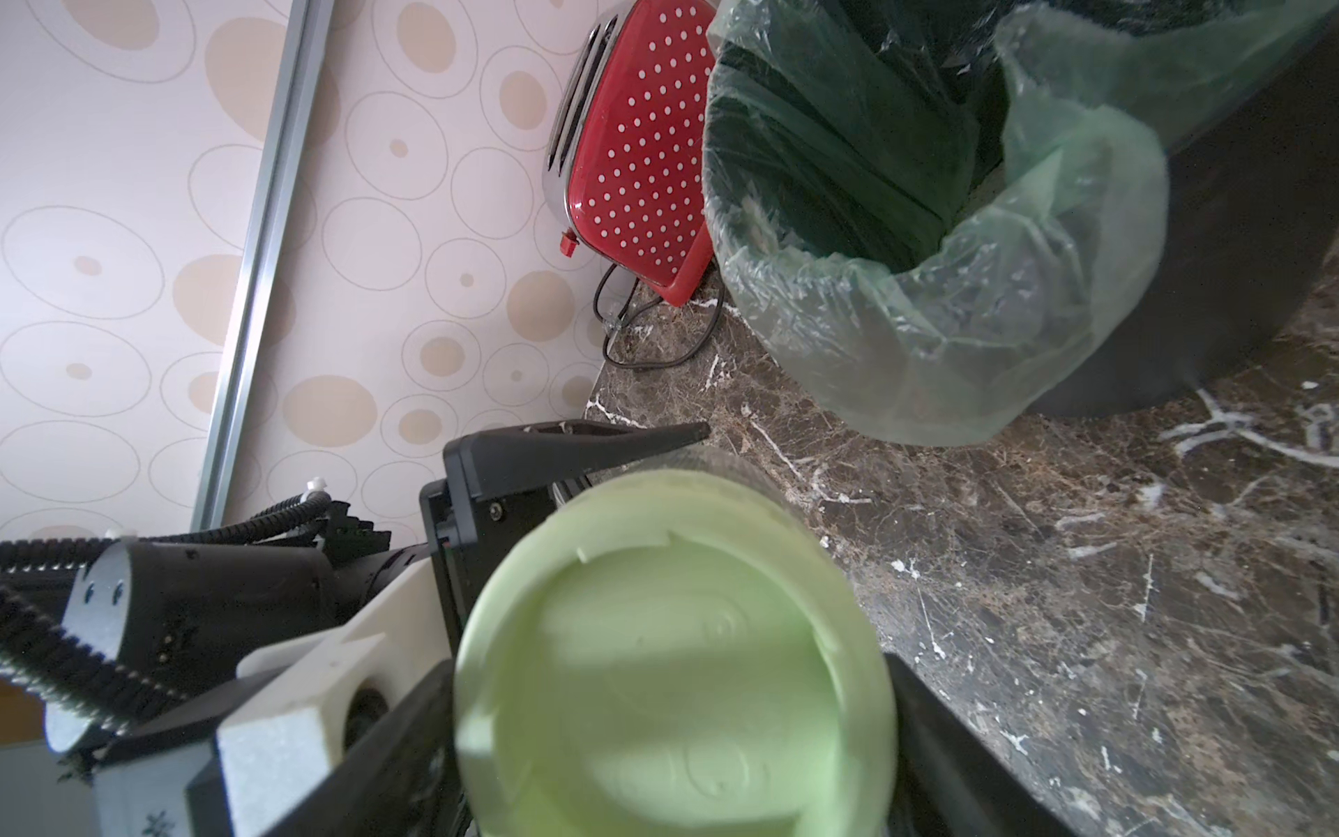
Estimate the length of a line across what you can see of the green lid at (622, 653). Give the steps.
Real size ≈ 6.4 cm
Endpoints: (459, 653), (880, 653)
Apparent size = 880 - 459 = 421 px
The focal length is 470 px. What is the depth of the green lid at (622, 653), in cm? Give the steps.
Distance from the camera = focal length * real size / apparent size = 470 * 6.4 / 421 = 7.1 cm
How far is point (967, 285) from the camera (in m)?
0.114
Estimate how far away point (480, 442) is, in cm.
15.6
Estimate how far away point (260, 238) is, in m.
0.502
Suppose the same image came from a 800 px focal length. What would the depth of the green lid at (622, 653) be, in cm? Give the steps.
Distance from the camera = focal length * real size / apparent size = 800 * 6.4 / 421 = 12.2 cm
